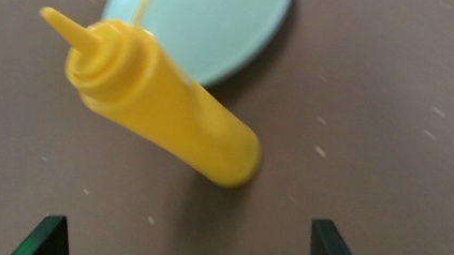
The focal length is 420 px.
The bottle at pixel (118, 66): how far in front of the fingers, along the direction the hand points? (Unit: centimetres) 2.9
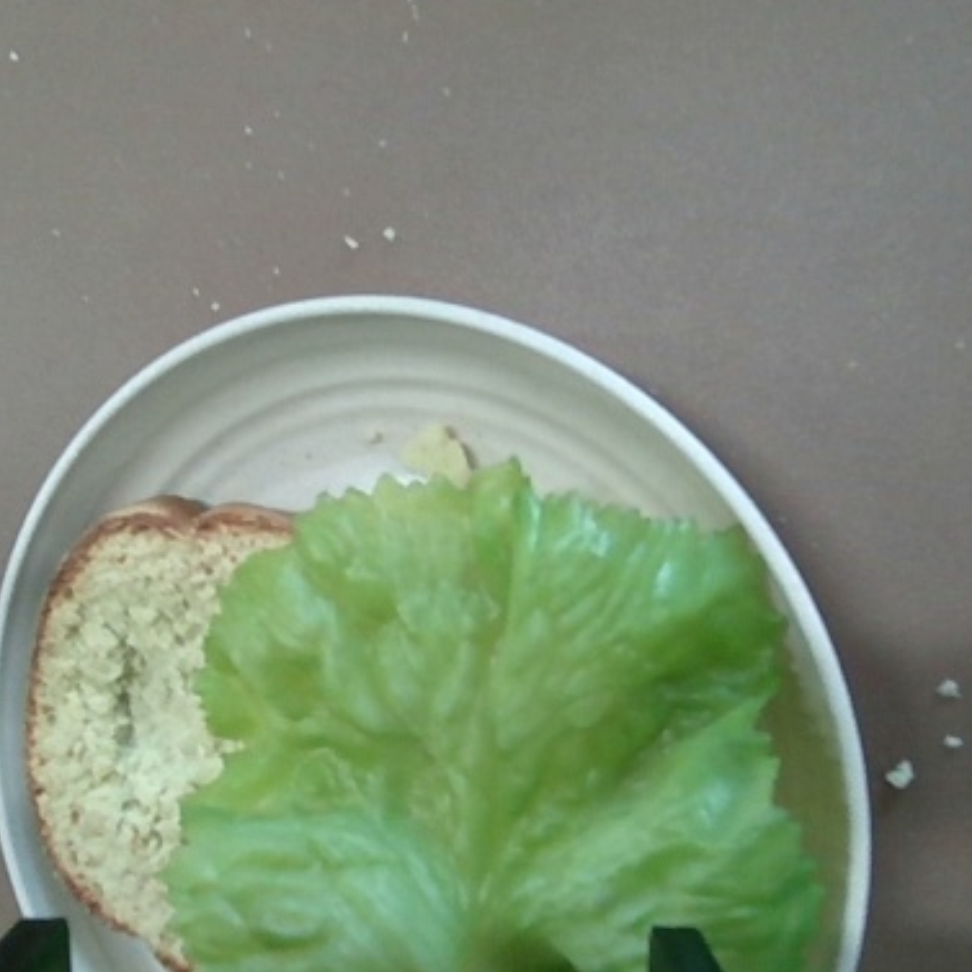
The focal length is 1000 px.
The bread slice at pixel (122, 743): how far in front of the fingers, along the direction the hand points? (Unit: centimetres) 7.4
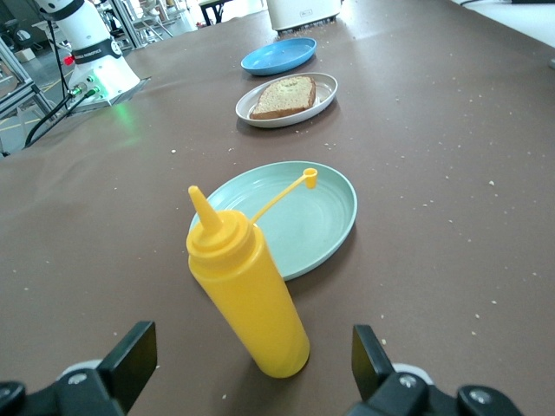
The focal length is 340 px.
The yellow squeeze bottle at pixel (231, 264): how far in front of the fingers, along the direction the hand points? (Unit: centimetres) 2.1
